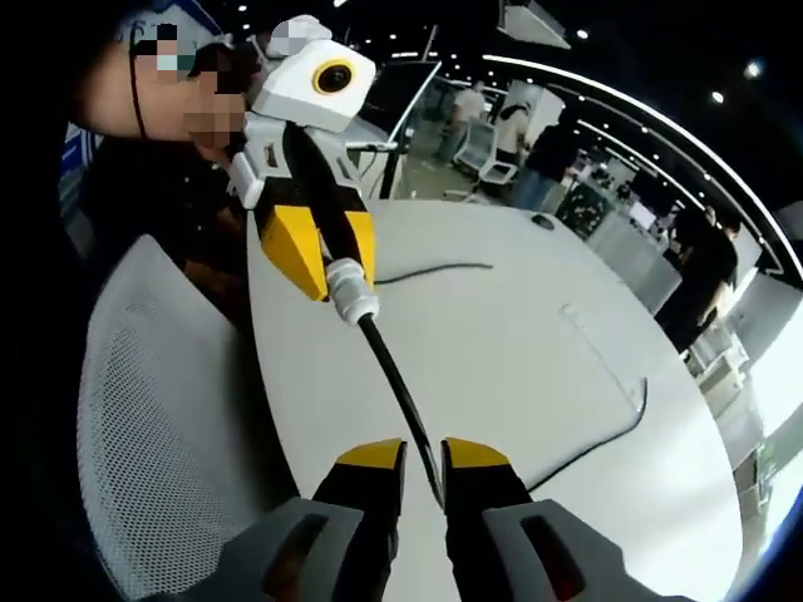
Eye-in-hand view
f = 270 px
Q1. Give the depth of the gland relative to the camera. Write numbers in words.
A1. One hundred thirteen millimetres

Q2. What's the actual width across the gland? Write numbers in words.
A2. Eighteen millimetres

